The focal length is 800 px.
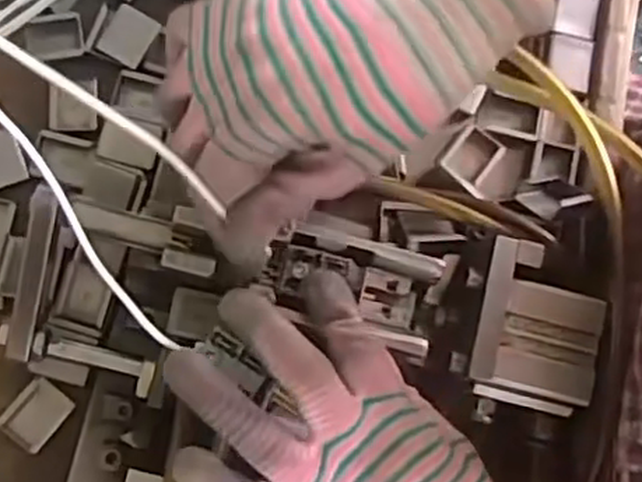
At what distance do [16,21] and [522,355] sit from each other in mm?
307

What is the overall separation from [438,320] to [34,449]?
8.61 inches

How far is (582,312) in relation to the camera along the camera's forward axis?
1.319 ft

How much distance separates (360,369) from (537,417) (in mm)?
123

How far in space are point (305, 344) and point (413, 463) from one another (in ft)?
0.204

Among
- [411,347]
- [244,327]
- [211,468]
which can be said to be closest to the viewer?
[211,468]

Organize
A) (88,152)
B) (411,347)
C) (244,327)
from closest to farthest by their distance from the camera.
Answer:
1. (244,327)
2. (411,347)
3. (88,152)

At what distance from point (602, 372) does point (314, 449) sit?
6.89 inches

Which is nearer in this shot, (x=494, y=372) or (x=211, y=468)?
(x=211, y=468)

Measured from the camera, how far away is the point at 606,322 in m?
0.408

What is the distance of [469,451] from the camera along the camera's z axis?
33.8cm

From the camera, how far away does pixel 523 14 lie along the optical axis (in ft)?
0.942

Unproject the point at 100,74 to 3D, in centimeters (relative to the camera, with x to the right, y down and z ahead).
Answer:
(-12.5, -9.4, 44.2)

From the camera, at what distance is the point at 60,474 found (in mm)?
409

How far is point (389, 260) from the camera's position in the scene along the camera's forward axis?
384mm

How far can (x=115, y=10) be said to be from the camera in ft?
1.479

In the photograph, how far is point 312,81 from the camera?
268 millimetres

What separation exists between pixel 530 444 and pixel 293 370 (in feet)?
0.530

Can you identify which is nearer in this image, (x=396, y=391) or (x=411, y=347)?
(x=396, y=391)

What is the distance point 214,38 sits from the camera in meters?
0.296

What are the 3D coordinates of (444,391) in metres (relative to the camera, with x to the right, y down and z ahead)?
(0.062, 0.077, 0.414)

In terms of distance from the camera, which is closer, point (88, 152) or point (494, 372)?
point (494, 372)

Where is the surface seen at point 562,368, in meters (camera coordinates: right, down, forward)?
(0.114, 0.061, 0.394)
